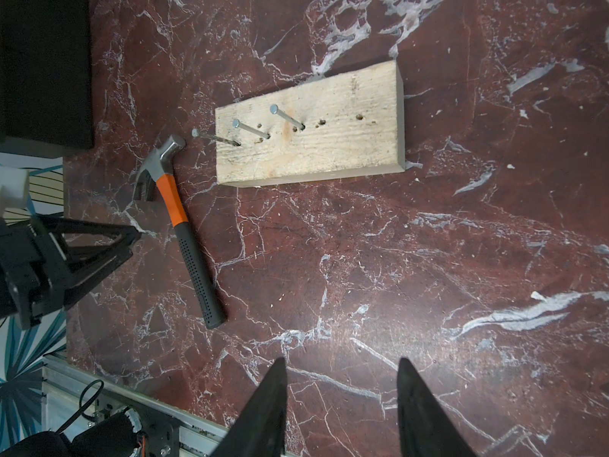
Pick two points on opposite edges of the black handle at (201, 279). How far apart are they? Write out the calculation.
Actual span: about 13.7 cm
Edges: (182, 222), (217, 326)
Span in pixels = sqrt((217 - 182)^2 + (326 - 222)^2) = 110 px
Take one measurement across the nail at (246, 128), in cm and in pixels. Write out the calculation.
Actual span: about 3.8 cm
Edges: (233, 122), (268, 138)
Span in pixels = sqrt((268 - 233)^2 + (138 - 122)^2) = 38 px
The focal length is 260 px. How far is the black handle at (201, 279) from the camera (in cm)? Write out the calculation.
Distance from the camera = focal length * actual span / span in pixels = 260 * 13.7 / 110 = 32.4 cm
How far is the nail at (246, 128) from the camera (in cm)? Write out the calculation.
Distance from the camera = focal length * actual span / span in pixels = 260 * 3.8 / 38 = 26.0 cm
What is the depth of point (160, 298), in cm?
38.9
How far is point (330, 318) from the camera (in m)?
0.280
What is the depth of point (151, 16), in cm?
38.8
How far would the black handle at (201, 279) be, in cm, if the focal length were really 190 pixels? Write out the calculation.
Distance from the camera = focal length * actual span / span in pixels = 190 * 13.7 / 110 = 23.7 cm
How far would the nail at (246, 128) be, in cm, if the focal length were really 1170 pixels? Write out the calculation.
Distance from the camera = focal length * actual span / span in pixels = 1170 * 3.8 / 38 = 117.0 cm
